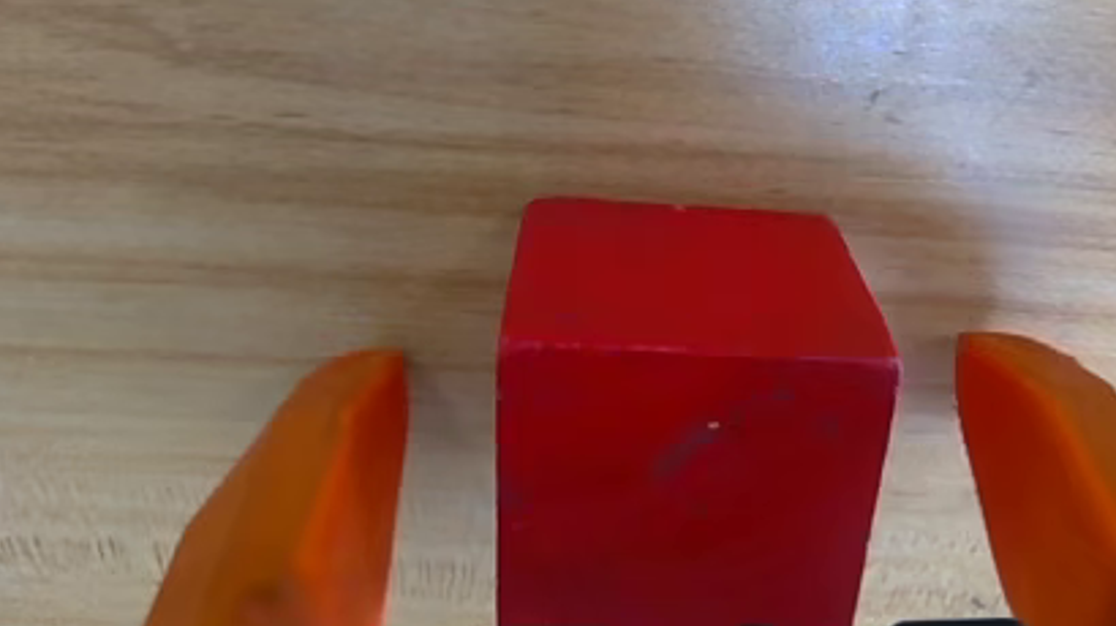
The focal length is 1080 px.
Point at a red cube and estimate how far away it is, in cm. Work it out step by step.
Pixel: (695, 355)
Edges: (500, 419), (886, 445)
Size in pixels = √((886 - 500)² + (445 - 419)²) = 387 px
Actual size ≈ 3.8 cm
Depth = focal length · actual size / size in pixels = 1080 · 3.8 / 387 = 10.6 cm
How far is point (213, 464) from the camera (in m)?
0.157
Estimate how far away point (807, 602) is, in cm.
11.4
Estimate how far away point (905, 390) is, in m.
0.152
